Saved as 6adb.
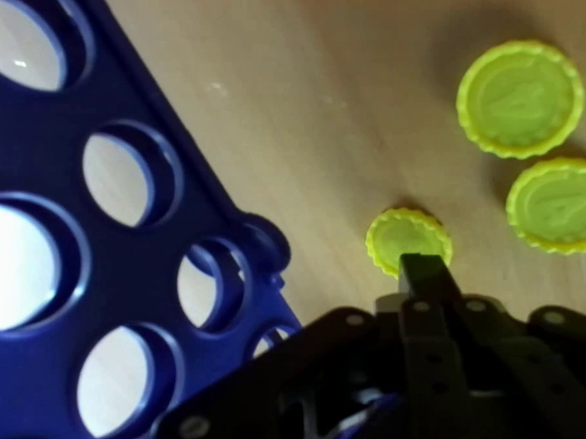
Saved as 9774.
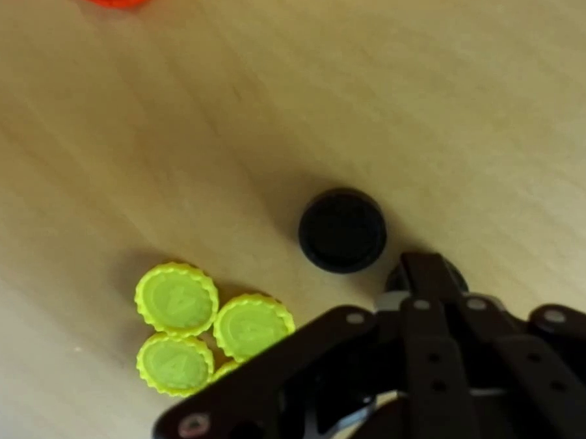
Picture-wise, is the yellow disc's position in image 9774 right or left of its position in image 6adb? left
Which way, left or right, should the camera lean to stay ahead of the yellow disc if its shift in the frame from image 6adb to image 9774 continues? left
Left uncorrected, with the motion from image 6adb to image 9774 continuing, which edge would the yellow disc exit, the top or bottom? bottom
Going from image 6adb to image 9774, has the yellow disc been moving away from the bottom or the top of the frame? the top
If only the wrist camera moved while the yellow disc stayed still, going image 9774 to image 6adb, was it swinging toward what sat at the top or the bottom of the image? the bottom
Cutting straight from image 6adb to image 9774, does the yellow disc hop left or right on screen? left
